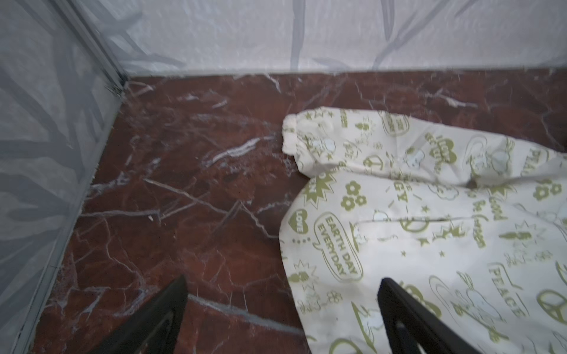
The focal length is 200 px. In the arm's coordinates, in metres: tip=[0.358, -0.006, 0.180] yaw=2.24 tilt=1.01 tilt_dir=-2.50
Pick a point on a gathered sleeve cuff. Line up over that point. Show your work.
Gathered sleeve cuff: pixel (291, 134)
Where the gripper would land: (274, 299)
Error right in the picture ≈ 0.023 m
Error up in the picture ≈ 0.216 m
Picture right, in the arm's axes = (cos(yaw), sin(yaw)) = (cos(2.24), sin(2.24)) = (-0.620, 0.784)
Picture up, in the arm's axes = (-sin(yaw), cos(yaw)) = (-0.784, -0.620)
Move = error right · picture right + error up · picture up = 0.023 · (-0.620, 0.784) + 0.216 · (-0.784, -0.620) = (-0.184, -0.116) m
Target = tip + move = (0.358, -0.006) + (-0.184, -0.116) = (0.174, -0.122) m
Length of the move = √((-0.184)² + (-0.116)²) = 0.218 m
Lined up before the move (within 0.02 m)? 0.218 ≥ 0.02, so no
